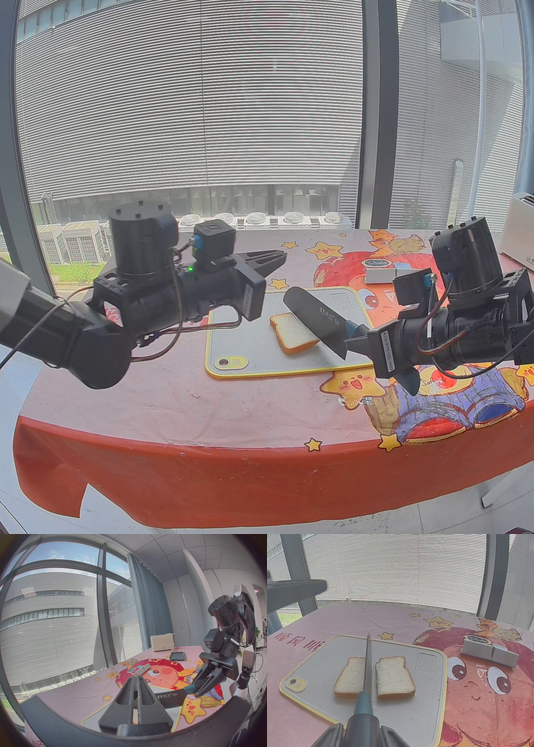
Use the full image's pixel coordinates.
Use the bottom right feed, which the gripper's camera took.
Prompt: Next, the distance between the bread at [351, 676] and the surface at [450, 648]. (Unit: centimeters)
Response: About 21 cm.

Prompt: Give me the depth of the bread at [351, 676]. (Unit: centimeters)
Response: About 19 cm.

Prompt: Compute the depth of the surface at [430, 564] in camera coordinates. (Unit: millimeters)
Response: About 780 mm.

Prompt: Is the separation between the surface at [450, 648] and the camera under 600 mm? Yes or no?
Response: Yes.

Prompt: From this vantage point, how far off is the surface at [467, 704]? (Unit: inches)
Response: About 7 in.

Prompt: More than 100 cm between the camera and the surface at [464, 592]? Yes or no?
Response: No.

